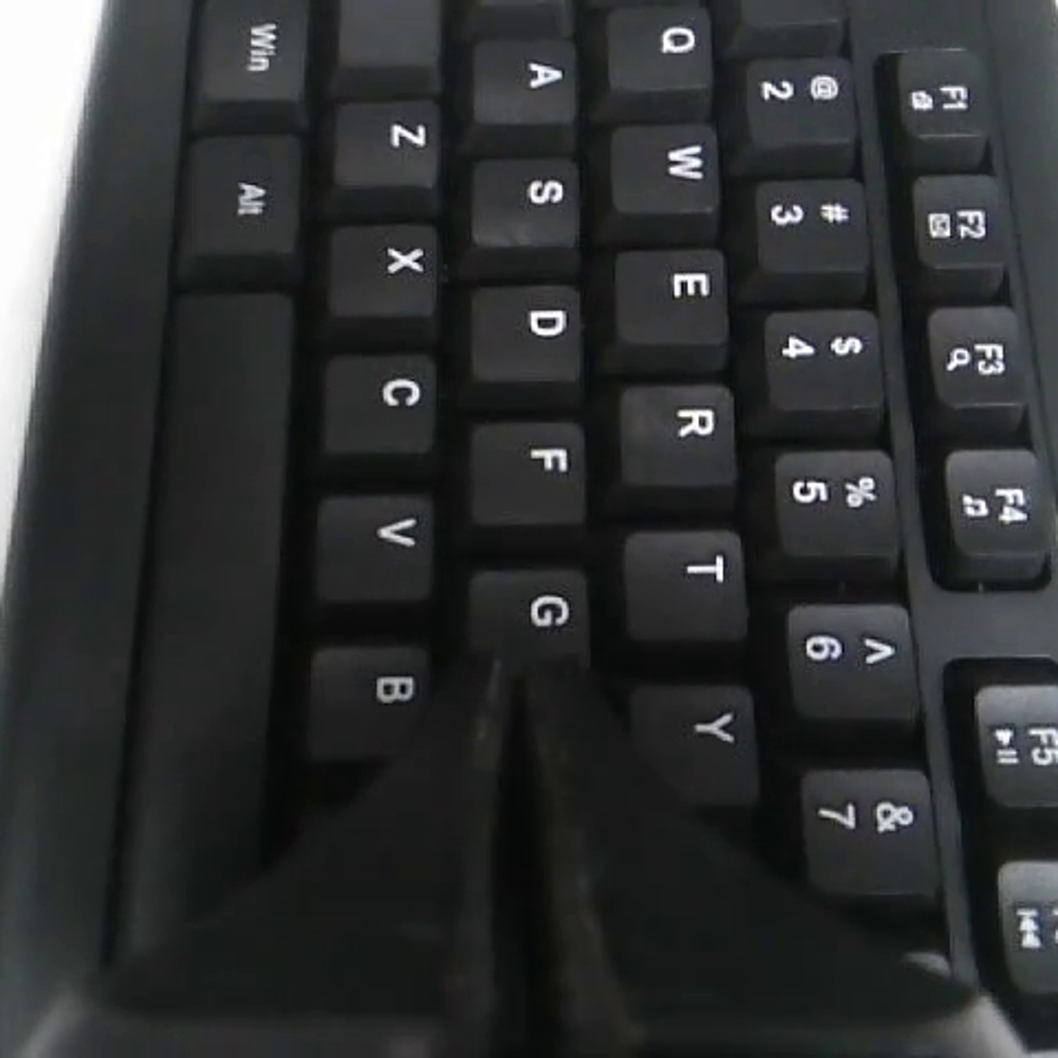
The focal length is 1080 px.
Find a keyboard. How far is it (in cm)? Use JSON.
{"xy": [651, 342], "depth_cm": 14.0}
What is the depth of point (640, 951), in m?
0.061
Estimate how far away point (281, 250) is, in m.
0.146
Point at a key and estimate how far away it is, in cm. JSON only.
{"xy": [241, 232], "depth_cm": 14.8}
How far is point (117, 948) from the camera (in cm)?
12.4
